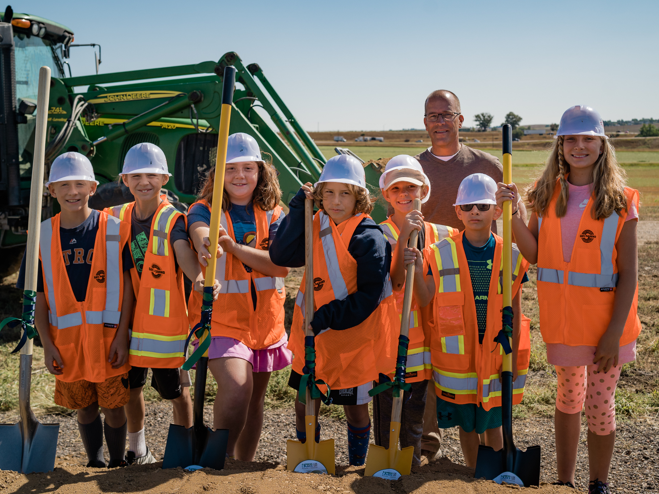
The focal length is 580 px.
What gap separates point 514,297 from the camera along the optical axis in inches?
126

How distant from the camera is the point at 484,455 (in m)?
3.04

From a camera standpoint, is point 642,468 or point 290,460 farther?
point 642,468

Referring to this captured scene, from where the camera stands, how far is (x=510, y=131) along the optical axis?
3266 mm

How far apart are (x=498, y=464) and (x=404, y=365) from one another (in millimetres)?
712

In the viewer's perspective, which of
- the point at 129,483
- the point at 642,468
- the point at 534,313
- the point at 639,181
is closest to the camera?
the point at 129,483

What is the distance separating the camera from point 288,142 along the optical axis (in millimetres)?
8332

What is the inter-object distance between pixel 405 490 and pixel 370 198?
151 cm

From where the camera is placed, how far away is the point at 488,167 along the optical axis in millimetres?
3952

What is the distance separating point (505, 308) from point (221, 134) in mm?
1796

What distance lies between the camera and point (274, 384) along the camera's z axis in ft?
16.9

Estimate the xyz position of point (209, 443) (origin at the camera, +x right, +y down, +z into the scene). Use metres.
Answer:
(-0.63, 1.04, 3.04)

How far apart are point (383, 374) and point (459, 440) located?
1.25 metres

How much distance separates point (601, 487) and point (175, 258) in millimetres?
2686

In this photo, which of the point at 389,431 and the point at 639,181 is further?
the point at 639,181

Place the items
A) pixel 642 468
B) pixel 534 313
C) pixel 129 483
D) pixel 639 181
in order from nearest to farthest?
pixel 129 483 → pixel 642 468 → pixel 534 313 → pixel 639 181

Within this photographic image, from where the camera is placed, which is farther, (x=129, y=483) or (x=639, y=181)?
(x=639, y=181)

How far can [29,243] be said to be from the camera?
3.23 m

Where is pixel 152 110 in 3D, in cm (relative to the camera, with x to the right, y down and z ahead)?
(-230, -177, 749)

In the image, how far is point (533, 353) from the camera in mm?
5970

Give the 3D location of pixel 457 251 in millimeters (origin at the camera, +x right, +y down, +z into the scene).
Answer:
(715, 24, 3239)

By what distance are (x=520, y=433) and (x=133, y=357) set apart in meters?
2.85

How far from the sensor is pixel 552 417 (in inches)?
181
